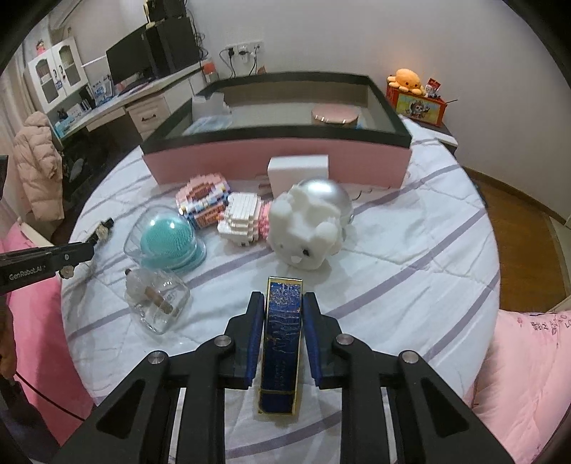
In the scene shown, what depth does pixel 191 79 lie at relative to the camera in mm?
934

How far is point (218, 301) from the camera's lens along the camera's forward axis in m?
0.148

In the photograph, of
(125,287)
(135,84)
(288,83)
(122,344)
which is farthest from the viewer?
(135,84)

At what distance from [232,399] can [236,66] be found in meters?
1.560

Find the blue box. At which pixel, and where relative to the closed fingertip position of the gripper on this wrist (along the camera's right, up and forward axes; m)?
[282, 339], offset (-0.001, -0.013, -0.021)

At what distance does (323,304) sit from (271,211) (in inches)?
2.67

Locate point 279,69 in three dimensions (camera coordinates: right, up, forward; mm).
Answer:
(-9, 1066, 1029)

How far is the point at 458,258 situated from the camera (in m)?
0.141

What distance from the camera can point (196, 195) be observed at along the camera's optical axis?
0.189 m

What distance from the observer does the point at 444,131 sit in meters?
0.838

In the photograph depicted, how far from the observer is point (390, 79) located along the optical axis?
816 mm

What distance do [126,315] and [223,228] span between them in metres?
0.113

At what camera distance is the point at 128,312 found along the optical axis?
0.146 m

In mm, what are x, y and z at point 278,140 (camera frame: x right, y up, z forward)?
(-2, 90, 176)

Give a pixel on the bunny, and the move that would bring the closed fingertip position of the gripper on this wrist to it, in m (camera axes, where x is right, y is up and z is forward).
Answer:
(306, 228), offset (0.013, 0.045, -0.003)

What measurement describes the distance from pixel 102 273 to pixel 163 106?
1078mm

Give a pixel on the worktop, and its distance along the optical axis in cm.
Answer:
(410, 257), 14.9 cm

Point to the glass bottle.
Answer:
(157, 303)

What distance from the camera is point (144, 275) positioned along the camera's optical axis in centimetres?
15.0

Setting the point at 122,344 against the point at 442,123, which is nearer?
the point at 122,344

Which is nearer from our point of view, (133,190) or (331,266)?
(331,266)

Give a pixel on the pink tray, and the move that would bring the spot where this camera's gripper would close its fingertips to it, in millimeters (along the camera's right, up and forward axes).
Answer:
(238, 157), offset (-42, 120, 68)
